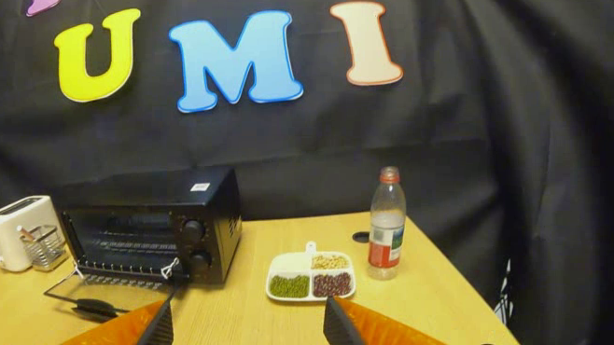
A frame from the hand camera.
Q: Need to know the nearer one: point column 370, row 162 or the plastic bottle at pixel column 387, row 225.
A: plastic bottle at pixel column 387, row 225
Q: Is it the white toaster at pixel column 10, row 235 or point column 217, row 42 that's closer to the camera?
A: white toaster at pixel column 10, row 235
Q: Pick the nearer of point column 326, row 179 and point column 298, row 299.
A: point column 298, row 299
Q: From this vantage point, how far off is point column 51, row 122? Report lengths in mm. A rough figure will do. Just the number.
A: 677
